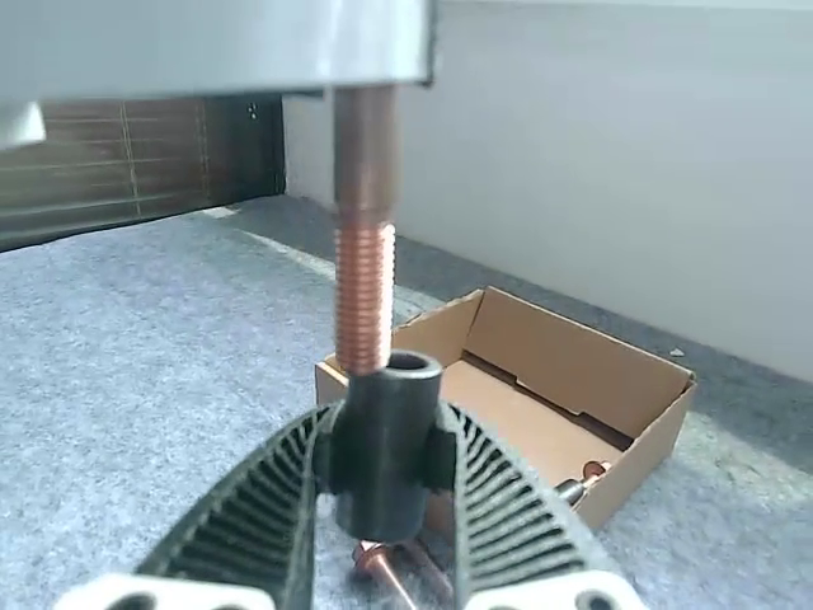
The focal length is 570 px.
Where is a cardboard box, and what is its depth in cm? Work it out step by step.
Pixel: (563, 390)
Opposite edges: (466, 296), (657, 464)
Size in the image = √((657 − 466)² + (464 − 296)²) = 254 px
Actual size ≈ 16.0 cm
Distance from the camera = focal length × actual size ÷ size in the image = 570 × 16.0 ÷ 254 = 35.9 cm
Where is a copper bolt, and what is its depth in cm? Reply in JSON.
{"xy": [365, 139], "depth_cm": 8.1}
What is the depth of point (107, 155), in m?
0.630
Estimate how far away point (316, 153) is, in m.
0.717
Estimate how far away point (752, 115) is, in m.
0.389
